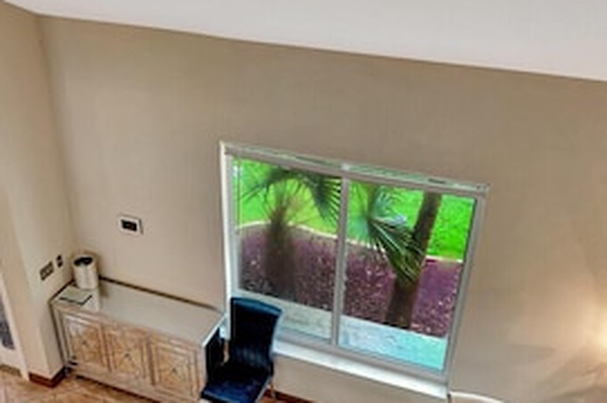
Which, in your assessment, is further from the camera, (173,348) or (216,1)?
(173,348)

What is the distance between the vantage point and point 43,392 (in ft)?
15.1

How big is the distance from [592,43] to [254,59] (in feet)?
6.53

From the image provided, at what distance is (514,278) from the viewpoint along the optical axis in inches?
142

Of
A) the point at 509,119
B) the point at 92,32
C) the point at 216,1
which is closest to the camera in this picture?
the point at 216,1

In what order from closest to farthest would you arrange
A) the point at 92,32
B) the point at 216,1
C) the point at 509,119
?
the point at 216,1 → the point at 509,119 → the point at 92,32

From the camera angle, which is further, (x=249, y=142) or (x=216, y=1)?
(x=249, y=142)

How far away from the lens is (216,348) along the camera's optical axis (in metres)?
4.41

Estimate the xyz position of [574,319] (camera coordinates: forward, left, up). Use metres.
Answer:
(3.55, -1.62, -0.72)

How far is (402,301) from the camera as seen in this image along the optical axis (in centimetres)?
407

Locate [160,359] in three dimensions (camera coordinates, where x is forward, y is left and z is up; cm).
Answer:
(431, 110, -120)

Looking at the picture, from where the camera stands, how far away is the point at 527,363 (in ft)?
12.4

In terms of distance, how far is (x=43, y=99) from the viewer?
415 centimetres

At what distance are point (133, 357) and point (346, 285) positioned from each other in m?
1.74

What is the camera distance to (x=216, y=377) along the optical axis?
429 cm

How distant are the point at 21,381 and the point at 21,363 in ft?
0.51

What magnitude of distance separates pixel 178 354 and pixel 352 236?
5.15 feet

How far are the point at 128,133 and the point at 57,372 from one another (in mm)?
2152

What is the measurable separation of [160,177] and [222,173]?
53 centimetres

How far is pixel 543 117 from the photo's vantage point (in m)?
3.20

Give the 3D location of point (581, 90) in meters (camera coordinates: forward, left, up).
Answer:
(3.08, -1.41, 0.56)

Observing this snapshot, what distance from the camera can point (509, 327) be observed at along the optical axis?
3.73m

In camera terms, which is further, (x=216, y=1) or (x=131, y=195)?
(x=131, y=195)
